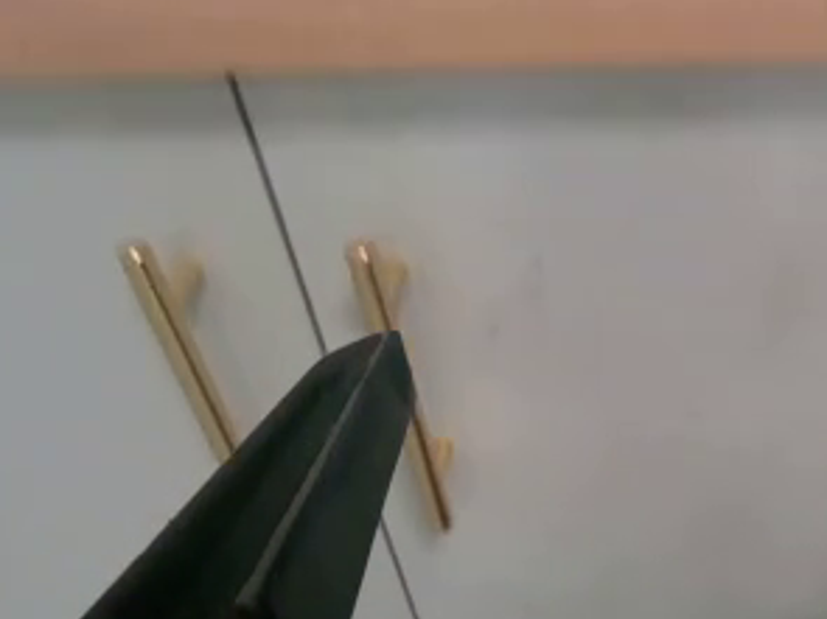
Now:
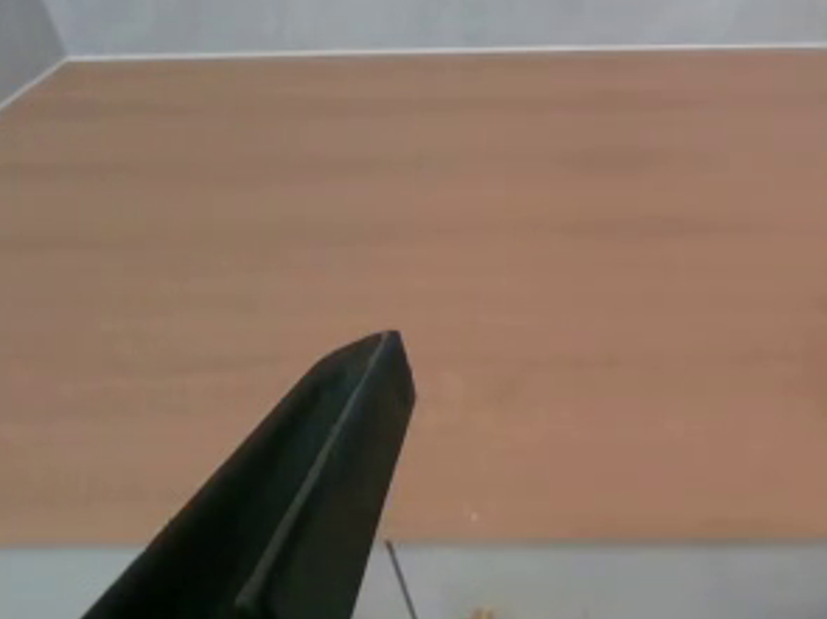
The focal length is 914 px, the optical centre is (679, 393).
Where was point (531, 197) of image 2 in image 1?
out of view
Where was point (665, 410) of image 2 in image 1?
out of view
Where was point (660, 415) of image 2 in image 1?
out of view
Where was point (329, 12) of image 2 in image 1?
out of view
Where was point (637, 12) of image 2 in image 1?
out of view
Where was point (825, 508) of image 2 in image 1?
out of view
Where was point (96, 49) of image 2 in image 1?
out of view
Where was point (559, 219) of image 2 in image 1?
out of view
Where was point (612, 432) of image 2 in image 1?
out of view
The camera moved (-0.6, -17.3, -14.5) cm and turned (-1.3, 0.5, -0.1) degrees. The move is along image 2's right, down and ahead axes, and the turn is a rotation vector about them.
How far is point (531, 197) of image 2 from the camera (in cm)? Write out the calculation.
In image 1: out of view, so can't triangulate
Depth ≈ 62.6 cm
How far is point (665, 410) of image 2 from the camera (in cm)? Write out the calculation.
In image 1: out of view, so can't triangulate
Depth ≈ 45.3 cm
